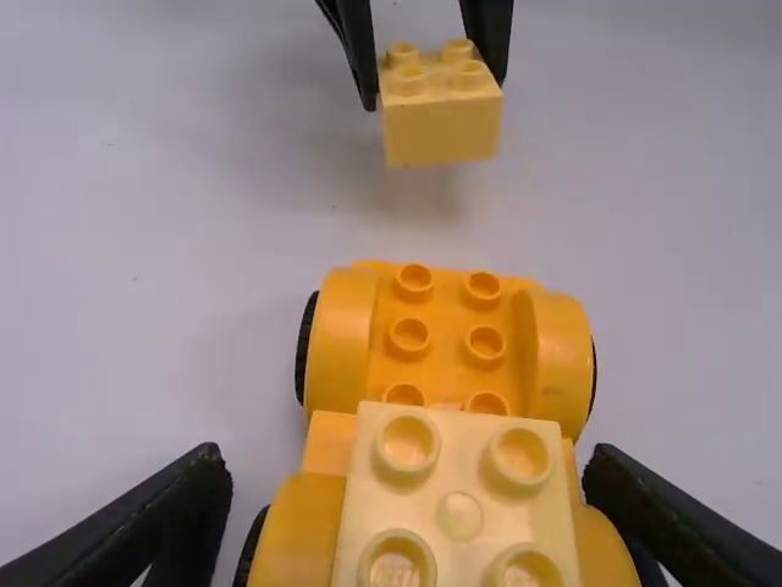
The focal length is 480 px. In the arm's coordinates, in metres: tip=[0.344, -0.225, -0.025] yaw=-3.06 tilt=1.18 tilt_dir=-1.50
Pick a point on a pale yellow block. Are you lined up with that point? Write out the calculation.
Pale yellow block: at (458, 506)
Where the gripper would land, going straight down: (404, 471)
Offset right in the image ≈ 0.007 m
Offset up in the image ≈ -0.015 m
Image right, in the arm's axes = (cos(yaw), sin(yaw)) = (cos(-3.06), sin(-3.06)) = (-0.997, -0.082)
Image up, in the arm's axes = (-sin(yaw), cos(yaw)) = (0.082, -0.997)
Move = offset right · image right + offset up · image up = 0.007 · (-0.997, -0.082) + (-0.015) · (0.082, -0.997) = (-0.008, 0.014) m
Target = tip + move = (0.344, -0.225) + (-0.008, 0.014) = (0.336, -0.211) m
Length of the move = √((-0.008)² + 0.014²) = 0.016 m
Lined up (within 0.02 m)? 0.016 < 0.02, so yes
